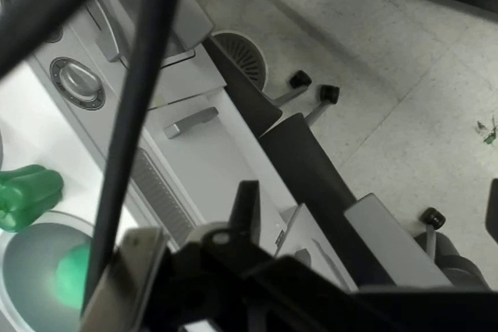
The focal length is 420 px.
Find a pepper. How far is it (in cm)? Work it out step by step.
Position in the image: (18, 192)
Edges: (13, 170), (26, 226)
Size in the image = sqrt((26 - 13)^2 + (226 - 170)^2) = 57 px
Actual size ≈ 4.7 cm
Depth = focal length * actual size / size in the image = 420 * 4.7 / 57 = 34.6 cm
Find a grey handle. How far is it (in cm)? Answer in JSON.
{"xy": [202, 116], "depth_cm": 54.7}
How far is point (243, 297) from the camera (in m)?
0.097
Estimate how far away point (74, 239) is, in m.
0.417
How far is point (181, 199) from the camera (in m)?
0.441
